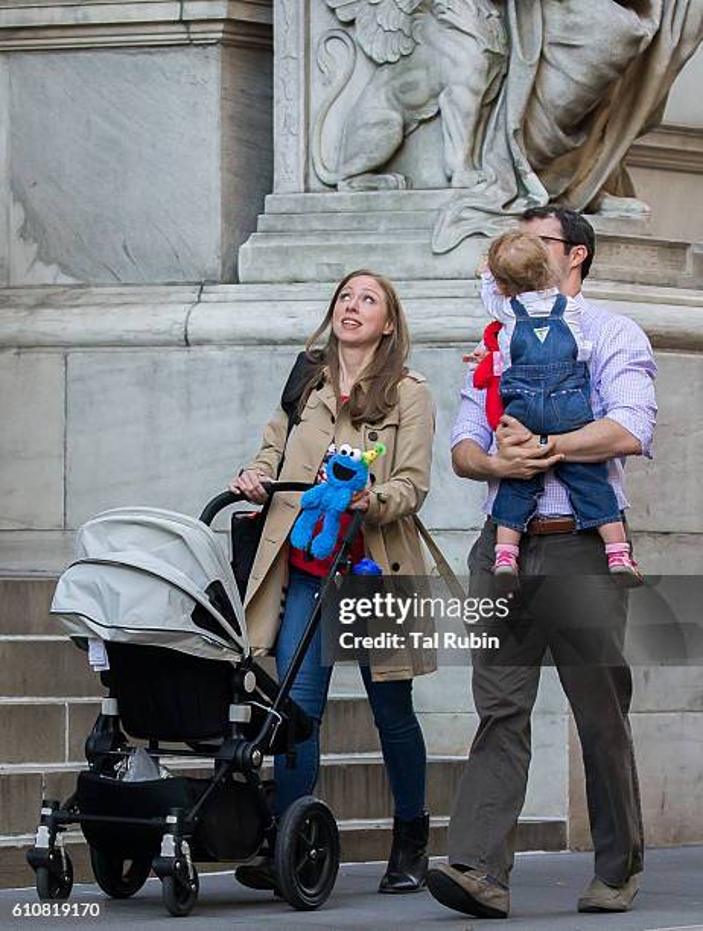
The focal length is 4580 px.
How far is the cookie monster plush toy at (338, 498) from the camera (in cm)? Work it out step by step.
Endpoints: (376, 444), (317, 560)
True span ≈ 35.7 cm
Span in the image = √((376 - 317)² + (560 - 444)²) = 130 px
Depth = focal length × true span / span in the image = 4580 × 35.7 / 130 = 1257.7 cm
